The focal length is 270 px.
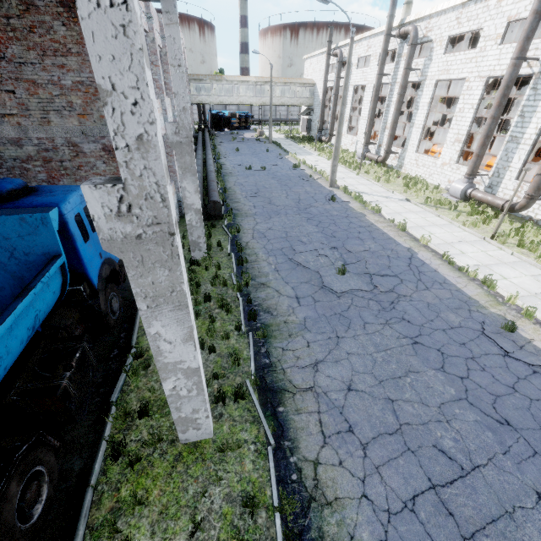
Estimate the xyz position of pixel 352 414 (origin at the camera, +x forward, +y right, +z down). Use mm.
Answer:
(5707, 1739, 3041)

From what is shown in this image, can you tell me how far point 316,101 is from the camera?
4228 centimetres

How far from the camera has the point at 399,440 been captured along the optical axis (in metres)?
5.29

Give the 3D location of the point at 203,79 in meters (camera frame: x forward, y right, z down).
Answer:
(38.91, -9.67, -27.54)

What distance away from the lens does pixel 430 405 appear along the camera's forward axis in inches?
233

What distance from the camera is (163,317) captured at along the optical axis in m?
3.49

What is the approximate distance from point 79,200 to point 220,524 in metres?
6.78

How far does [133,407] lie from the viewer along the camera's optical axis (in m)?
5.74

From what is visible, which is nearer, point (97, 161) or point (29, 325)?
point (29, 325)

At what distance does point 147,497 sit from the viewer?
176 inches

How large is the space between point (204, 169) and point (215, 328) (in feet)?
63.1

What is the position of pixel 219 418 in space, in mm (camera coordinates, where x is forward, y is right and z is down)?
(5574, -1054, 3057)

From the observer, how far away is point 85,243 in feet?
19.8

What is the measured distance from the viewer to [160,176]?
2.59m

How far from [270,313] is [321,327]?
5.19 ft

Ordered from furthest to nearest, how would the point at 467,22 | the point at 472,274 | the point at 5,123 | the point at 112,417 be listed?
the point at 467,22 > the point at 472,274 > the point at 5,123 > the point at 112,417

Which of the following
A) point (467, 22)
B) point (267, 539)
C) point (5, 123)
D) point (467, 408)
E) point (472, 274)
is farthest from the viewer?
point (467, 22)

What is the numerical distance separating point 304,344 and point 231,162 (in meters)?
23.8

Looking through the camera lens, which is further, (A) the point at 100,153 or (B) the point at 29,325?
(A) the point at 100,153

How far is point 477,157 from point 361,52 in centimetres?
2130

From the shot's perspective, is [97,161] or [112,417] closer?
[112,417]

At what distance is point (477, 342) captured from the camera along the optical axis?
7480mm

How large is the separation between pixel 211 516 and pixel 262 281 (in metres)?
6.54
